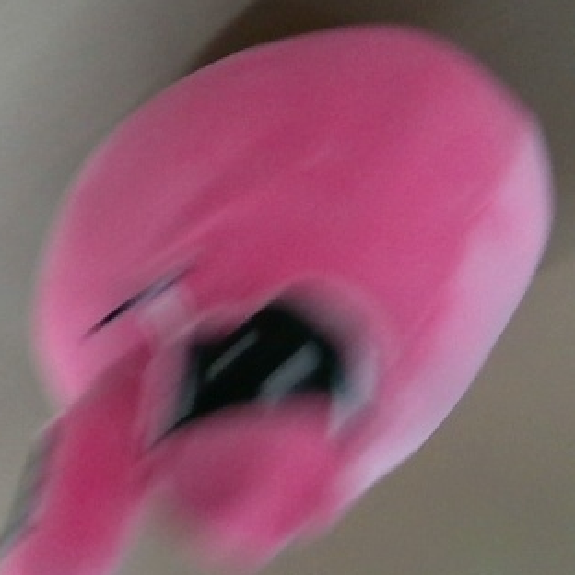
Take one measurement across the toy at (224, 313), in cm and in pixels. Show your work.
Real span ~ 13.3 cm
Edges: (92, 159), (372, 484)
Span in the image = sqrt((372 - 92)**2 + (484 - 159)**2) = 429 px
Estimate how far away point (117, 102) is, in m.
0.290
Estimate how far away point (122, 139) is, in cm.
22.8
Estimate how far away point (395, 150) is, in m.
0.193
